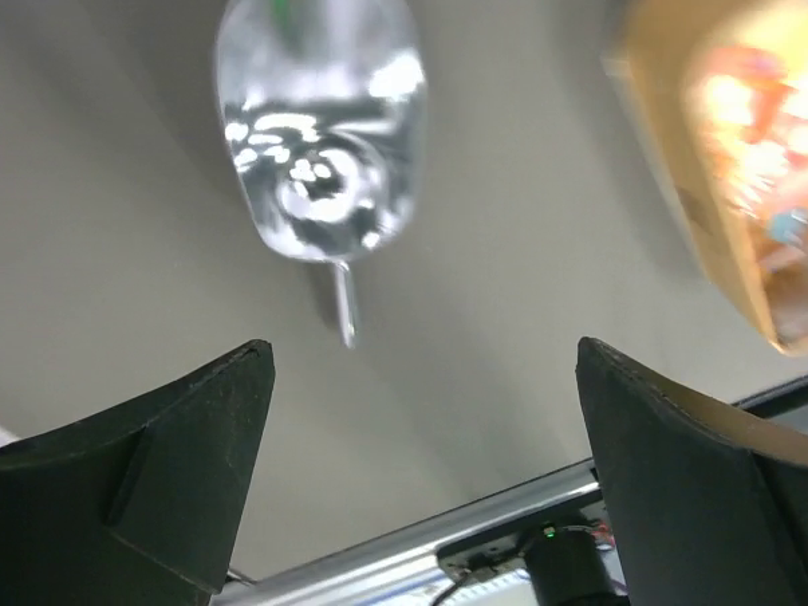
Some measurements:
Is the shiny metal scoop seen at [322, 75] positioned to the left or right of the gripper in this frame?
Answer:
Left.
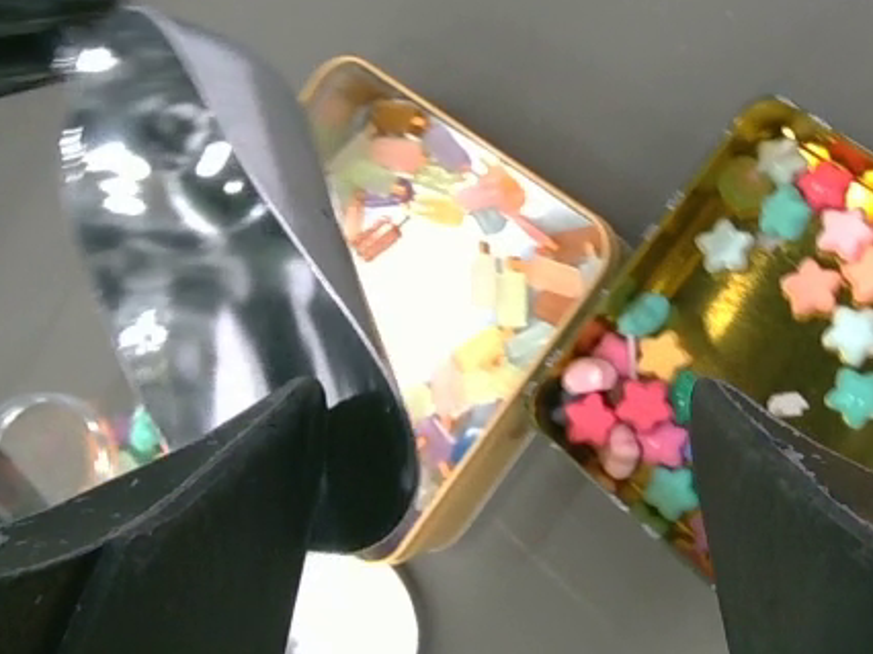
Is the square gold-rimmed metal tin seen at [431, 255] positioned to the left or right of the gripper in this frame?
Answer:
Left.
